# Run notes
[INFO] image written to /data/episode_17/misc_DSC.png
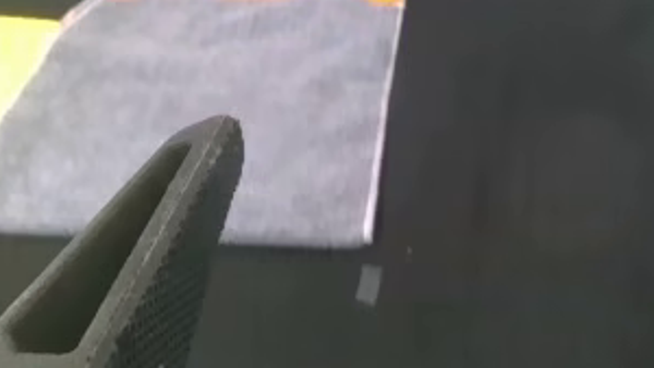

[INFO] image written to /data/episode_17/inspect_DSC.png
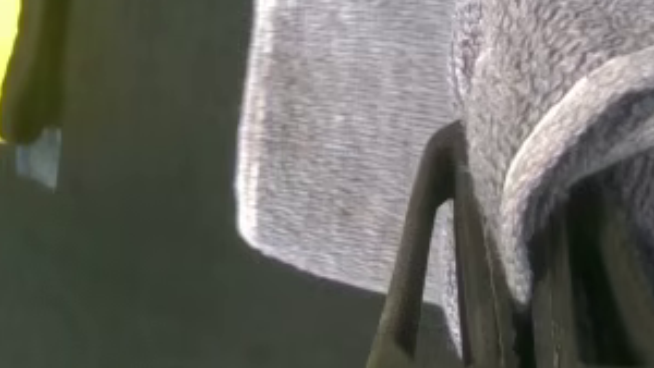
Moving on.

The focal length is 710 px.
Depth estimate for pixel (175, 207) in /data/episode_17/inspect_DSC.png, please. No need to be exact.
25 cm.
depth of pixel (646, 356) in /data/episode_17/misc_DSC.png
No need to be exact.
42 cm.
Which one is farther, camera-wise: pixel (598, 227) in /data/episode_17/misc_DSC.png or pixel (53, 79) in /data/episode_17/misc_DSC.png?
Pixel (53, 79) in /data/episode_17/misc_DSC.png.
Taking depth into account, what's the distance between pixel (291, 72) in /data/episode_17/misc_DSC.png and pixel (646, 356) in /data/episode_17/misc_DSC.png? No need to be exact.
39 cm.
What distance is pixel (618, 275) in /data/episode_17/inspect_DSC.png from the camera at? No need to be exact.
9 cm.
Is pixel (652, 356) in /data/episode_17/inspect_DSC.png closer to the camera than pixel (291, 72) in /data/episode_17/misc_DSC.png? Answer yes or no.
Yes.
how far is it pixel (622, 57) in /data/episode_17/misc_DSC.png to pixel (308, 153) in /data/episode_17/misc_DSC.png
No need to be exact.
31 cm.
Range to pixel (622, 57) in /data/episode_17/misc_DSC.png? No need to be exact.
63 cm.
